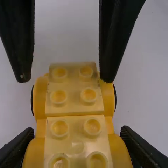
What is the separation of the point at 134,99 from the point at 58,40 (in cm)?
11.3

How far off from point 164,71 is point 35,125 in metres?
0.141

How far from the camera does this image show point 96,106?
0.078 meters

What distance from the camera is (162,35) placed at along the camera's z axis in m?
0.189

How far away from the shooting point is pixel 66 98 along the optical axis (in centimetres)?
7.8

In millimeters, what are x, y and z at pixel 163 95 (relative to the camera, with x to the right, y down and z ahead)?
(76, 11, 134)

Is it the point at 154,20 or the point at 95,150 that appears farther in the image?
the point at 154,20

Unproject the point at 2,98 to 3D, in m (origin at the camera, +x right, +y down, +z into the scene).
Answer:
(-0.074, 0.013, 0.119)

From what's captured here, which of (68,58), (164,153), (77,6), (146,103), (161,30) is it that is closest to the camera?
(164,153)

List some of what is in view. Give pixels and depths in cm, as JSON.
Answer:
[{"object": "yellow car", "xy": [74, 105], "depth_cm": 7.8}]

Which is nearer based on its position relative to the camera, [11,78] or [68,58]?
[11,78]

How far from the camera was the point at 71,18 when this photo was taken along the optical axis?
20.1cm

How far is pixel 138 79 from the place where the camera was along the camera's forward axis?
0.143 metres

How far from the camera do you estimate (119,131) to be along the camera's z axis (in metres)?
0.111

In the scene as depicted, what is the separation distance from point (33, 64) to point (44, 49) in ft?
0.082

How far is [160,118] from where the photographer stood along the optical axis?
120 millimetres

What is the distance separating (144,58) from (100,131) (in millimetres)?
123

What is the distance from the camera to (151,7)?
0.767 ft
